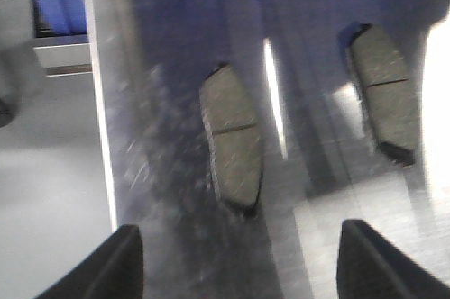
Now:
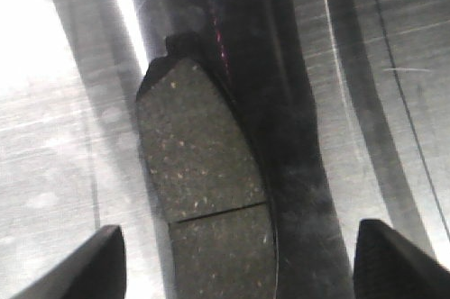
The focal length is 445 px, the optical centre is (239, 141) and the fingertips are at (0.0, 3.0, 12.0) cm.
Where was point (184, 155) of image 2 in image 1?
[222, 102]
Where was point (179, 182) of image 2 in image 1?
[219, 113]
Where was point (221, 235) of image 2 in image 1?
[236, 137]
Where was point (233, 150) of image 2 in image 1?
[243, 101]
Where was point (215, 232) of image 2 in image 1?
[233, 136]
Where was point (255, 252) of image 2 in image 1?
[252, 145]
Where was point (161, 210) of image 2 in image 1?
[210, 125]
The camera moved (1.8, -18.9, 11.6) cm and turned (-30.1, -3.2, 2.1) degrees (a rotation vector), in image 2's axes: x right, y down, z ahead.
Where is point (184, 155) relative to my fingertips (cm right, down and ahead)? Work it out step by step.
Same point in image 1: (222, 102)
Lens distortion: small
Without the rotation = (222, 102) rotated by (30.1, 3.2, -2.1) degrees = (240, -171)
Disparity in y = -171 - 155 = -326 px
Pixels from centre = -171 - 141 = -312 px
Depth = (focal length × move down - pixels from centre × move ahead) / disparity = (445 × (-18.9) - (-312) × 11.6) / (-326) = (-8410.5 - (-3619.2)) / (-326) = -4791.3 / (-326) = 14.7 cm
Right of the camera = (x - centre x) × depth / focal length = (184 - 239) × 14.7 / 445 = -1.8 cm
Down from the camera = (y - centre y) × depth / focal length = (155 - 141) × 14.7 / 445 = 0.5 cm
From the fingertips = (right, down, depth) - fingertips = (-1.8, 0.5, 14.7) - (0.0, 3.0, 12.0) = (-1.8, -2.5, 2.7) cm
Between the fingers? no
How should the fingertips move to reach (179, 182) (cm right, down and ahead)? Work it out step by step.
Same point in image 1: (219, 113)
Lens distortion: small
Without the rotation = (219, 113) rotated by (30.1, 3.2, -2.1) degrees = (237, -155)
Disparity in y = -155 - 182 = -337 px
Pixels from centre = -155 - 141 = -296 px
Depth = (focal length × move down - pixels from centre × move ahead) / disparity = (445 × (-18.9) - (-296) × 11.6) / (-337) = (-8410.5 - (-3433.6)) / (-337) = -4976.9 / (-337) = 14.8 cm
Right of the camera = (x - centre x) × depth / focal length = (179 - 239) × 14.8 / 445 = -2.0 cm
Down from the camera = (y - centre y) × depth / focal length = (182 - 141) × 14.8 / 445 = 1.4 cm
From the fingertips = (right, down, depth) - fingertips = (-2.0, 1.4, 14.8) - (0.0, 3.0, 12.0) = (-2.0, -1.6, 2.8) cm
Between the fingers? no
